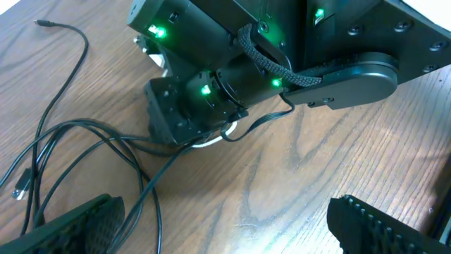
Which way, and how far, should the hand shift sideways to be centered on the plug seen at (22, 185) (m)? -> Should be 0.271 m to the left.
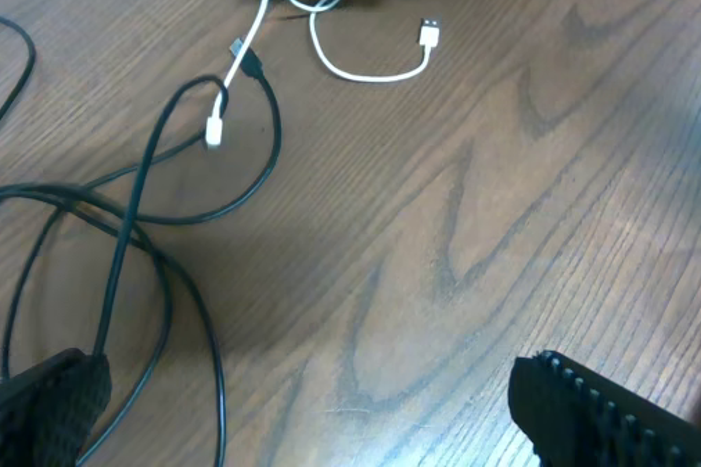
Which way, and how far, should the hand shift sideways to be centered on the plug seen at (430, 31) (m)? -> Should be 0.096 m to the right.
